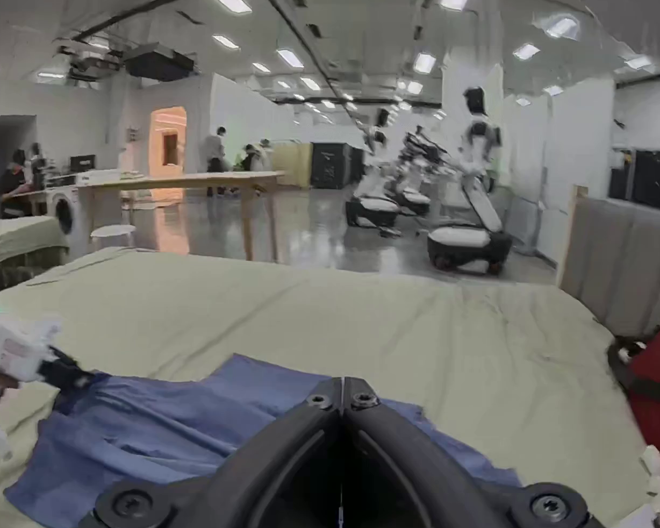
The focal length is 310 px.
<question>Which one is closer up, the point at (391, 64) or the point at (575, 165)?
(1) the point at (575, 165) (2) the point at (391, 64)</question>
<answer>(1)</answer>
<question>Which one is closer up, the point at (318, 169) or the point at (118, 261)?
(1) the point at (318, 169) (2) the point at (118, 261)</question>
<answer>(2)</answer>
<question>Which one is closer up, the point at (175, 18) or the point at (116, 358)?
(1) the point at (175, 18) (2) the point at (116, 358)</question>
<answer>(2)</answer>
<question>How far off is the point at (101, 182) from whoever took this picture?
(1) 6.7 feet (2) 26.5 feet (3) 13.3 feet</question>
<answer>(1)</answer>
